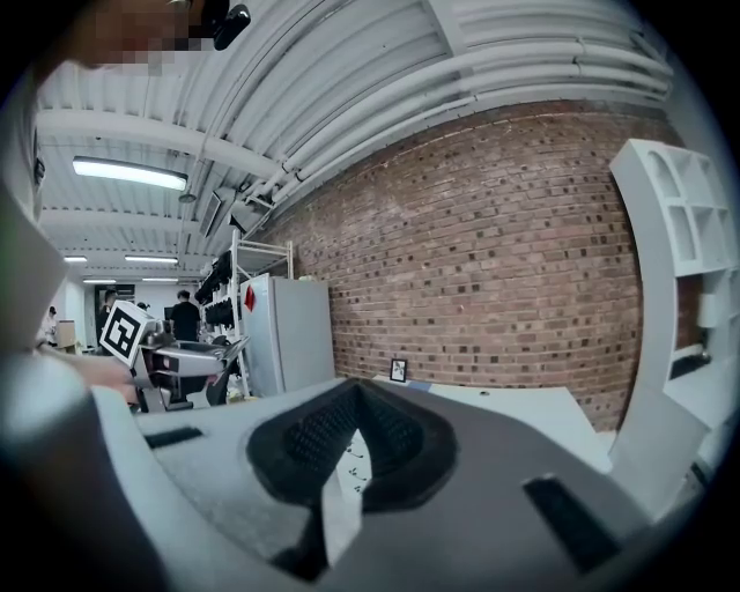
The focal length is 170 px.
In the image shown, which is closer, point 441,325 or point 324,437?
point 324,437

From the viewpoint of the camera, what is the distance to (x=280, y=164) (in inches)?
53.98

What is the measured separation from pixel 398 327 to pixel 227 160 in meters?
2.04

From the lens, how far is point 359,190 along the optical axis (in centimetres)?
130.4

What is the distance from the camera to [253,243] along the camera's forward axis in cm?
134.9

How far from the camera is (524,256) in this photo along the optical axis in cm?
72.6

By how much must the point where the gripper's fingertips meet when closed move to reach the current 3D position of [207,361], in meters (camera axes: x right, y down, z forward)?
(-0.183, 0.027, 0.057)

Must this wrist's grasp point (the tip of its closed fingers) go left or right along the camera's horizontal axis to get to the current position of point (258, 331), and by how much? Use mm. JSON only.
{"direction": "left", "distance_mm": 689}

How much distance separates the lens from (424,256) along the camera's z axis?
1.04m

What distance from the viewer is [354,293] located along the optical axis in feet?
4.42

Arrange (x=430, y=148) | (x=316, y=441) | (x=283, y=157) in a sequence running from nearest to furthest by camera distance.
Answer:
1. (x=316, y=441)
2. (x=430, y=148)
3. (x=283, y=157)

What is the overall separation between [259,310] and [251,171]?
1.38 meters

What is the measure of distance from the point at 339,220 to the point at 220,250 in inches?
111.47

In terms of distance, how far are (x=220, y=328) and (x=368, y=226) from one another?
1821 mm

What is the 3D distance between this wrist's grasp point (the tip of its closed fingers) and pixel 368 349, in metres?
1.23

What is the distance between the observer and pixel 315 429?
0.07 metres

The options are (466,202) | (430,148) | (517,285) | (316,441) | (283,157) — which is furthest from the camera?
(283,157)

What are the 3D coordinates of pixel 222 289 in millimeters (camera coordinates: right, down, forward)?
(-1499, -61, 1572)

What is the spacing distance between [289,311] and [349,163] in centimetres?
134.9

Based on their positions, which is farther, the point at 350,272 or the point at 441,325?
the point at 350,272

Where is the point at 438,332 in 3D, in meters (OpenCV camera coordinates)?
(0.455, 0.225, 1.001)

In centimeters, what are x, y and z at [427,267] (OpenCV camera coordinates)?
(39.2, -17.1, 103.6)

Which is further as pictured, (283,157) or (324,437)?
(283,157)

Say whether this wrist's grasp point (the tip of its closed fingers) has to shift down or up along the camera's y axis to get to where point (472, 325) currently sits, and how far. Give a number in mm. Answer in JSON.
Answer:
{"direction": "down", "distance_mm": 118}

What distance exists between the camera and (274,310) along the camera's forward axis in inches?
39.62

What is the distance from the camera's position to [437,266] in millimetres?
999

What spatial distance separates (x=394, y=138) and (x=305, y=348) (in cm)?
172.6
